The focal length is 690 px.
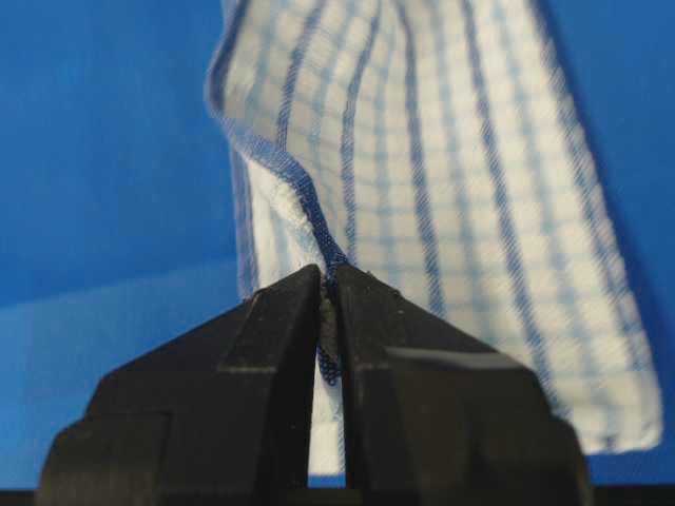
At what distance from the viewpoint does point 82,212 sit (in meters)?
0.27

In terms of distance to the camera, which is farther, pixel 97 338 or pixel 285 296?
pixel 97 338

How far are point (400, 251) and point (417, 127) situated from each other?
51mm

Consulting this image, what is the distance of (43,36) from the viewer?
32.0 centimetres

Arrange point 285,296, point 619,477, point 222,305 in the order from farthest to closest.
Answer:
point 222,305
point 619,477
point 285,296

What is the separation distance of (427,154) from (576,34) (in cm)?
7.6

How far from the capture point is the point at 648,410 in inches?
7.83

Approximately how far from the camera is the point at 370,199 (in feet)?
0.79

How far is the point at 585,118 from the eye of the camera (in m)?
0.24

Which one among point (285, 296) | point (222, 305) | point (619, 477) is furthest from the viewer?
point (222, 305)

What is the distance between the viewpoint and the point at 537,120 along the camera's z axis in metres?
0.24

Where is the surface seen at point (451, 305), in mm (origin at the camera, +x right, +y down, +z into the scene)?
(39, 14, 225)

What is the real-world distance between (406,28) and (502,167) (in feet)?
0.24

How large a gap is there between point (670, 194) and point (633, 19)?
75 millimetres

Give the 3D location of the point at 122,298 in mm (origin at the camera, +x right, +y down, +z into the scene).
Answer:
(-78, 13, 253)

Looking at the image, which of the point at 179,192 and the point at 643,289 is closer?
the point at 643,289

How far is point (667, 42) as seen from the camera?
9.88 inches

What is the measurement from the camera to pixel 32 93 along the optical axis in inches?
12.05

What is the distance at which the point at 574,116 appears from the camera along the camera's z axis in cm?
23.9

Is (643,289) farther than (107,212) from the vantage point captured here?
No

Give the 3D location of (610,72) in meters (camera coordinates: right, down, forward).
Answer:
(0.101, -0.070, 0.250)

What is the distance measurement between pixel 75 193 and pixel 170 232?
0.05 m

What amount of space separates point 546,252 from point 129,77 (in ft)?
0.63
